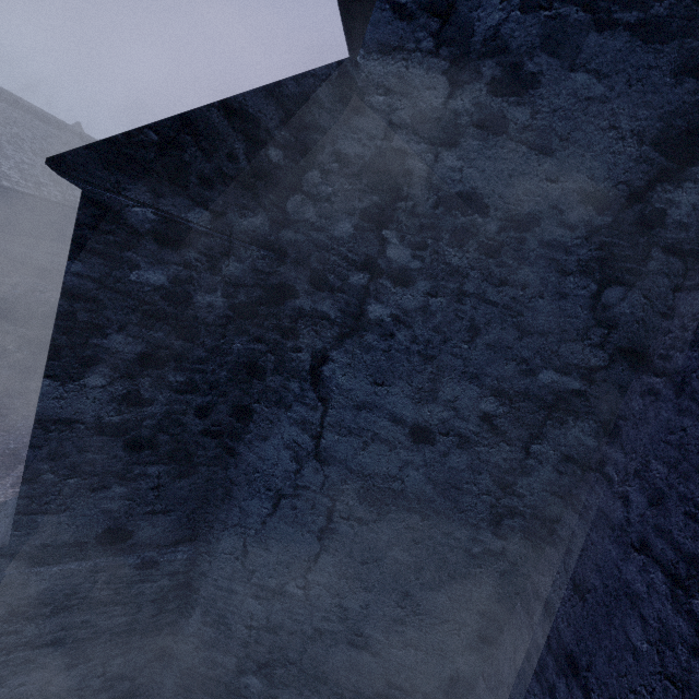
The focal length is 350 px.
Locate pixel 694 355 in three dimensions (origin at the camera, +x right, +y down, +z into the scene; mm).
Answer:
(1859, 32, 1886)

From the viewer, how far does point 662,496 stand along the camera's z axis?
176 cm

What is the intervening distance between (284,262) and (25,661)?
342 cm

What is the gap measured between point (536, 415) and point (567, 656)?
4.38 ft

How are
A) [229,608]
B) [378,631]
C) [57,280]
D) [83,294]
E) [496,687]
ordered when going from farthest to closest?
[57,280], [229,608], [378,631], [496,687], [83,294]

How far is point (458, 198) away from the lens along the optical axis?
2.27m

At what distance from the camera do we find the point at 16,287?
549 inches

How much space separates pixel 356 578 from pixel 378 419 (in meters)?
1.28

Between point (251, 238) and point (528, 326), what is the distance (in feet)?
6.32

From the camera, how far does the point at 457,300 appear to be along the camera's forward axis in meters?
2.36

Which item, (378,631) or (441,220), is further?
(378,631)

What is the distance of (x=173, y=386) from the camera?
238cm

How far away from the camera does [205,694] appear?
3.05 meters

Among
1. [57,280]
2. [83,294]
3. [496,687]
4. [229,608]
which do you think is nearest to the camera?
[83,294]

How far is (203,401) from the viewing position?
8.26 ft

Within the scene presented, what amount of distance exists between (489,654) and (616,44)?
13.6ft

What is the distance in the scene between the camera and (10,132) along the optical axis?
24250 mm

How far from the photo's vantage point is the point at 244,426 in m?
2.68

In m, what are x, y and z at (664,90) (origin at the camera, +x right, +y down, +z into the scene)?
(1.85, -1.52, 2.05)

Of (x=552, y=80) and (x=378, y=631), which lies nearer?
(x=552, y=80)

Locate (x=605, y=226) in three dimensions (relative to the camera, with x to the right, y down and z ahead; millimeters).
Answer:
(1596, -766, 2178)

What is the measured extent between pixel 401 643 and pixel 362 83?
4043 millimetres

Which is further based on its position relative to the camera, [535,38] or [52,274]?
[52,274]
